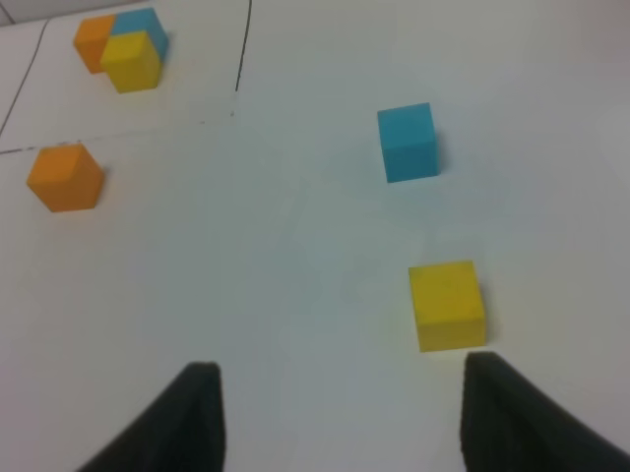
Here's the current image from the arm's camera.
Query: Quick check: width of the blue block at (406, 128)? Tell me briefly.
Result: Measured across, the blue block at (406, 128) comes to 3.8 centimetres.
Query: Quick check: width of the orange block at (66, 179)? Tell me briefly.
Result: Measured across, the orange block at (66, 179) comes to 6.4 centimetres.
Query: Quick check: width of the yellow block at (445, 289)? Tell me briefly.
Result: Measured across, the yellow block at (445, 289) comes to 3.9 centimetres.
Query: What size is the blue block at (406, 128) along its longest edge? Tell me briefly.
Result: The maximum extent of the blue block at (406, 128) is roughly 5.4 centimetres.
